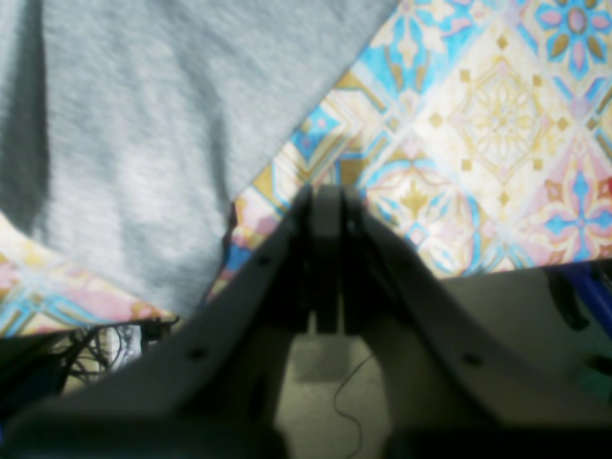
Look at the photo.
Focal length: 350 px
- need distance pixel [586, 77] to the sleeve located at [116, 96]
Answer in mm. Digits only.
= 281
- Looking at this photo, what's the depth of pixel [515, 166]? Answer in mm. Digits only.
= 210
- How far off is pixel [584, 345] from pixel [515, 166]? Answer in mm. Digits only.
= 1325
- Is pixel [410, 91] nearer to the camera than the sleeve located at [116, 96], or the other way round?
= sleeve located at [116, 96]
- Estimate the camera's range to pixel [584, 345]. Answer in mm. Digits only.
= 1136
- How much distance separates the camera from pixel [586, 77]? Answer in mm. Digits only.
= 219
